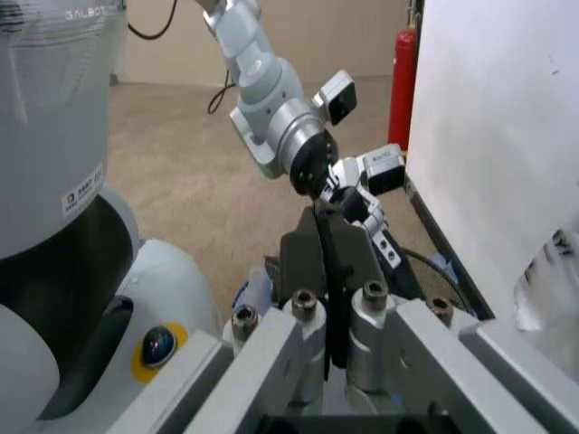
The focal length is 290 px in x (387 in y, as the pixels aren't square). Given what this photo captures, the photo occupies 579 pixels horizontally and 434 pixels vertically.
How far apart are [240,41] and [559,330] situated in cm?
55.7

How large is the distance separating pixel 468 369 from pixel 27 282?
405mm

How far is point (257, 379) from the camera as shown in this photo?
0.063m

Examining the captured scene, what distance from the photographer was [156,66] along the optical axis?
8.296ft

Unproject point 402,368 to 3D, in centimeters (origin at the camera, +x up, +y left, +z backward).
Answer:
(-2.9, -3.0, -7.7)

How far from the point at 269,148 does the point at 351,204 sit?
0.139m

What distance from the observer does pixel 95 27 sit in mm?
264

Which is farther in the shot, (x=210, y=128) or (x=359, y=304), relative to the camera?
(x=210, y=128)

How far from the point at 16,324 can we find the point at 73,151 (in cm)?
14.5

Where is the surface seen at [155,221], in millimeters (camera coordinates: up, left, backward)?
(-4, 530, -1165)

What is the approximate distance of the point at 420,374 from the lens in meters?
0.070

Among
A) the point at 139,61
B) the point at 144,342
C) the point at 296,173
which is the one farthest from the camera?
the point at 139,61

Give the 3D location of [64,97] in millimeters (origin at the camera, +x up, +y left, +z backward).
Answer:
(82, 200, -259)

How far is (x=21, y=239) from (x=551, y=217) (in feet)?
2.473

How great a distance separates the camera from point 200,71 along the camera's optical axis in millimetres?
2460

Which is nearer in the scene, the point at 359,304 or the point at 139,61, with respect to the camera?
the point at 359,304

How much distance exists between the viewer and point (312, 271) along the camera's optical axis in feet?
0.334

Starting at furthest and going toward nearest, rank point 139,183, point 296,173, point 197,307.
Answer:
point 139,183 → point 197,307 → point 296,173

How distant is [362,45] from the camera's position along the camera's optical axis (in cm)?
217.8

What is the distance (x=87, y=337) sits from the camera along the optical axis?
381mm

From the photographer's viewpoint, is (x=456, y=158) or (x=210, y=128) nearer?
(x=456, y=158)

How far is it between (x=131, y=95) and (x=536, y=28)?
2676mm

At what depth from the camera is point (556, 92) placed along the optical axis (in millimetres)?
490
